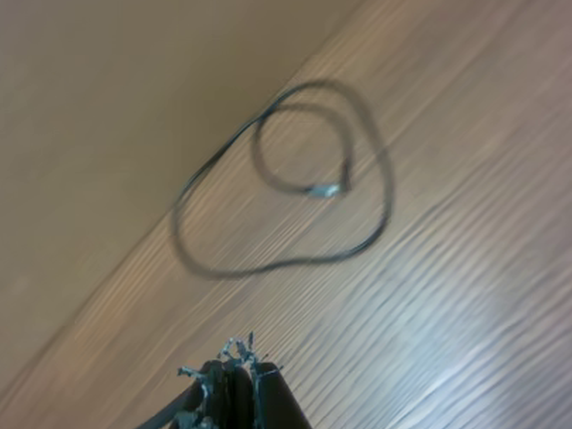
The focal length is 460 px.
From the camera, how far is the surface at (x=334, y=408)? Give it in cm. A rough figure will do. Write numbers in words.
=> forty-six centimetres
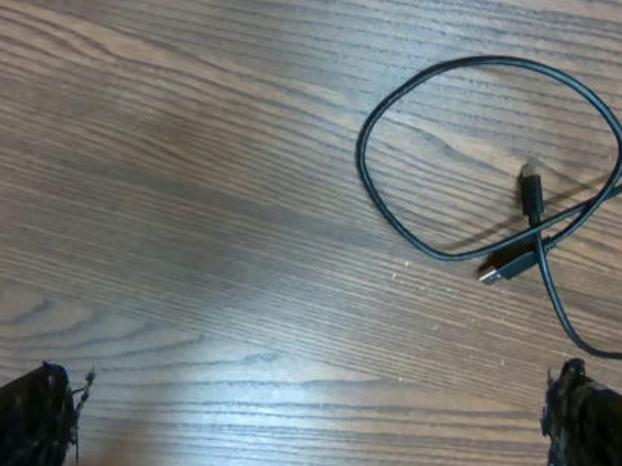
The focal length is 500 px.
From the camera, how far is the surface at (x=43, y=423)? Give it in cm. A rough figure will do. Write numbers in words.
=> nine centimetres
